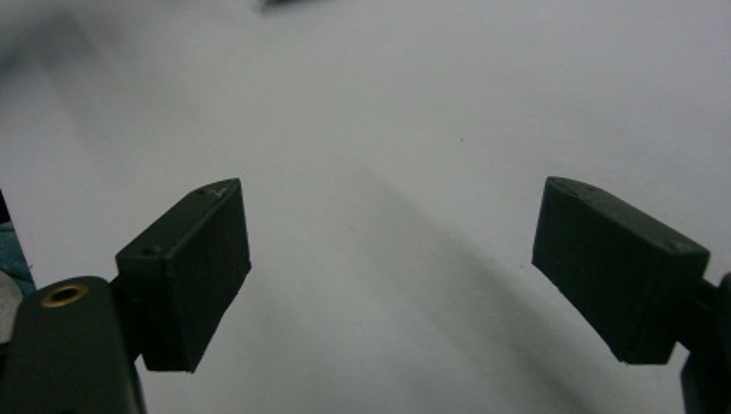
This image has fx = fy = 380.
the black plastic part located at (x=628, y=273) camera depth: 8 cm
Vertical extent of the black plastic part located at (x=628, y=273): 5 cm
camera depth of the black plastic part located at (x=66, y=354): 6 cm
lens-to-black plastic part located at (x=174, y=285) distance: 7 cm
